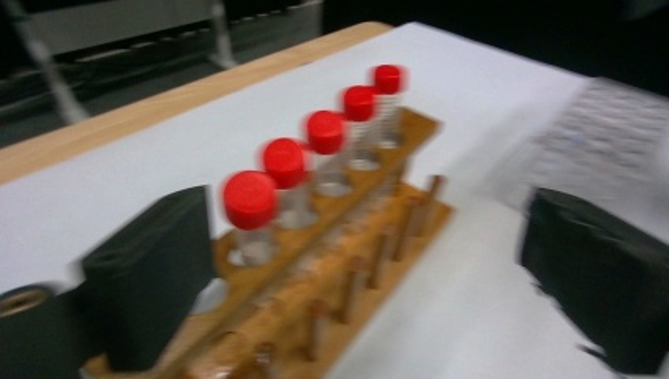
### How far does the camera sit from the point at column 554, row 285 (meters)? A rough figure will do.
0.08

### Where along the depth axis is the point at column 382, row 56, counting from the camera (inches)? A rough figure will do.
21

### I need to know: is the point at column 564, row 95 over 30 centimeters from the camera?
Yes

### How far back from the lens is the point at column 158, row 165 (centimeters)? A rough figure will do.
33

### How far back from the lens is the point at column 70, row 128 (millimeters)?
400

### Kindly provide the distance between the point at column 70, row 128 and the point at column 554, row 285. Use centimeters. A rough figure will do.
49

